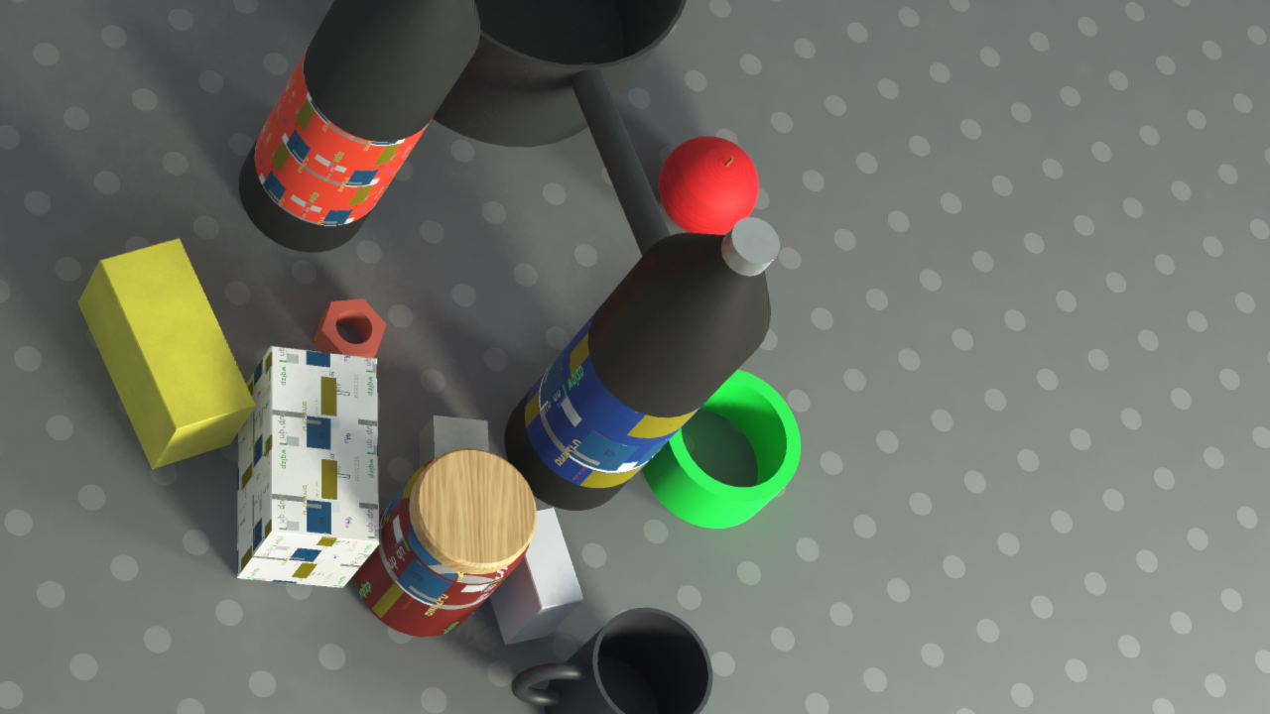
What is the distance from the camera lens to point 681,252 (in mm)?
1786

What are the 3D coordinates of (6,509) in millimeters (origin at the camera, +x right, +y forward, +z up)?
(-380, 1846, -92)

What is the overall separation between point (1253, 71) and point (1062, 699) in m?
0.582

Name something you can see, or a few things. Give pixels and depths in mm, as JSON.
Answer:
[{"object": "jar", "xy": [447, 541], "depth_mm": 1809}, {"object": "box", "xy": [309, 468], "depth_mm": 1844}]

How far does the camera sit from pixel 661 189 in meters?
2.088

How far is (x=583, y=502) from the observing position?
197.9 centimetres

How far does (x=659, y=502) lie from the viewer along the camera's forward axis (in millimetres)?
2017

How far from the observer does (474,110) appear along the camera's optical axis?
2.050 m

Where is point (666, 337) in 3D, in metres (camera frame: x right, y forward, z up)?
(0.018, 1.787, 0.011)

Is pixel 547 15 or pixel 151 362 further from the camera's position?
pixel 547 15

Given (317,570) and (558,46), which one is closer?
(317,570)

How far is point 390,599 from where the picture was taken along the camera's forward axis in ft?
6.149

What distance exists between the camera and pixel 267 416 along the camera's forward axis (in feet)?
6.092

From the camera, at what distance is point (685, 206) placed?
2.073 metres

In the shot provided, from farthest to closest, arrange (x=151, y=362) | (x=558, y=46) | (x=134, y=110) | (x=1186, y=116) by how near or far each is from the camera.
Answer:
1. (x=1186, y=116)
2. (x=558, y=46)
3. (x=134, y=110)
4. (x=151, y=362)

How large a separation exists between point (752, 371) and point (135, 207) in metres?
0.434

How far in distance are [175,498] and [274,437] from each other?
90 millimetres

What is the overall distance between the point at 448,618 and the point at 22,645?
259 millimetres
